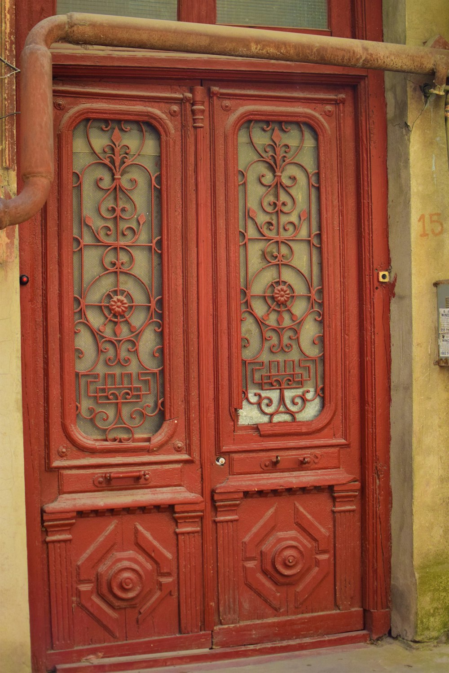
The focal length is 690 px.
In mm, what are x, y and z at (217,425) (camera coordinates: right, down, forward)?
(-39, 501, 3885)

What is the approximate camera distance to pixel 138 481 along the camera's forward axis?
12.3 feet

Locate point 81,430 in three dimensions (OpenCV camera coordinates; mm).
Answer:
(-775, 512, 3727)

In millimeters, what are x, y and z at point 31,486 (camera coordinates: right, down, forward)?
(-1001, 780, 3570)

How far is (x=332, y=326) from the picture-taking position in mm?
4035

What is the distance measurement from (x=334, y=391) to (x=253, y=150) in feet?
4.87

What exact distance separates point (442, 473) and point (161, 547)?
166 centimetres

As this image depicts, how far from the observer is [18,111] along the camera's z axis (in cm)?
349

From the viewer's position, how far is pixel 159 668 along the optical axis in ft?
12.2

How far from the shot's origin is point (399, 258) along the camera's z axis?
399cm

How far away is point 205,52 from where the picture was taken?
3451 millimetres

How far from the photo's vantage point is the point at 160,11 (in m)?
3.84

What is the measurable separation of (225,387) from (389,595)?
1.59 metres

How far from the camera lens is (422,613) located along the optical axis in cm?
389

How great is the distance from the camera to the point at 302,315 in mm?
4020

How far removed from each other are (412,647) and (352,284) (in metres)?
2.10

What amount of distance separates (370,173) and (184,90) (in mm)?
1175

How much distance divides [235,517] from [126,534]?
61 centimetres
